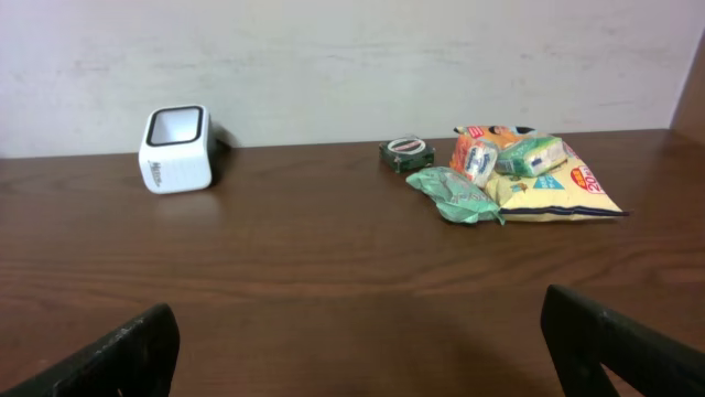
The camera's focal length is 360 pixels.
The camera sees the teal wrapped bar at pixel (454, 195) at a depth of 15.7 in.
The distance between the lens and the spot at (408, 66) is 21.0 in.
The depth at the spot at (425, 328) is 11.4 in.
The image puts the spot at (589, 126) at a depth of 23.5 in.
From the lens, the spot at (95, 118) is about 22.8 in away.
